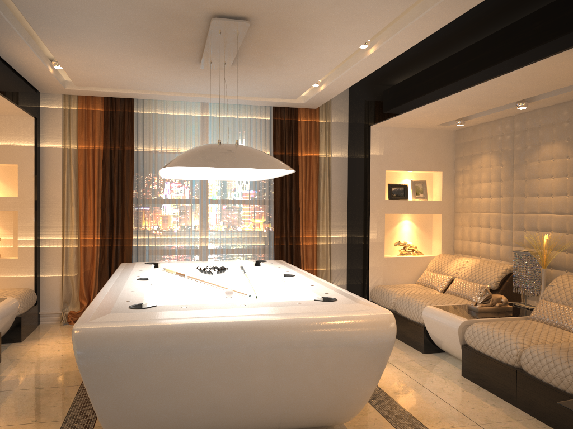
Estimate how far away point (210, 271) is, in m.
4.401
